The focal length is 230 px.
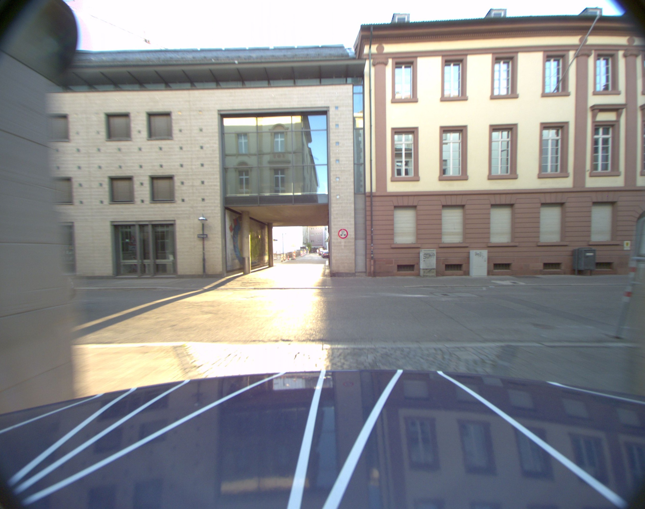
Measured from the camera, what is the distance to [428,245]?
12814mm

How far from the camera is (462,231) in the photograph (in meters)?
12.9

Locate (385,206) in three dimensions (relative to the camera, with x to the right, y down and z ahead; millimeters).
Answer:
(3472, -2824, 12707)

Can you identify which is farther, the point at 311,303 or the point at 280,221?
the point at 280,221

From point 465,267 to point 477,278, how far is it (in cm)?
87

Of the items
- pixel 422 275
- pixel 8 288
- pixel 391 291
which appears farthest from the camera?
pixel 422 275

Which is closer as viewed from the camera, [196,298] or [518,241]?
[196,298]

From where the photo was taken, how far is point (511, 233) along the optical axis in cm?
1284

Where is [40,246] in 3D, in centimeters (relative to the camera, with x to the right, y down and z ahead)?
(-154, -6, 123)

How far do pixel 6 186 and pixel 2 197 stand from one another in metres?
0.06

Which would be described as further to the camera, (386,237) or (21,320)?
(386,237)

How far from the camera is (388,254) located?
1285 centimetres

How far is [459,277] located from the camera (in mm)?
12759

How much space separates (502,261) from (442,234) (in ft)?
11.7

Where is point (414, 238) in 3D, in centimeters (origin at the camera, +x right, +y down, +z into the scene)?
(520, -108, 1301)

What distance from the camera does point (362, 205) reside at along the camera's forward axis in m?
13.0

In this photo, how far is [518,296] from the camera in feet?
28.4

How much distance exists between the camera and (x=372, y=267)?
42.0 ft

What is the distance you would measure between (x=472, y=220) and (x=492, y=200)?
156 cm

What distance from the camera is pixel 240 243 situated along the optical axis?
15758 mm

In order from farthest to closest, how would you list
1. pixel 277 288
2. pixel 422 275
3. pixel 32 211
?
1. pixel 422 275
2. pixel 277 288
3. pixel 32 211

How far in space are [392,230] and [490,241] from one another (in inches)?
223

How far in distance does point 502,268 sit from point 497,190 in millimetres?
4398
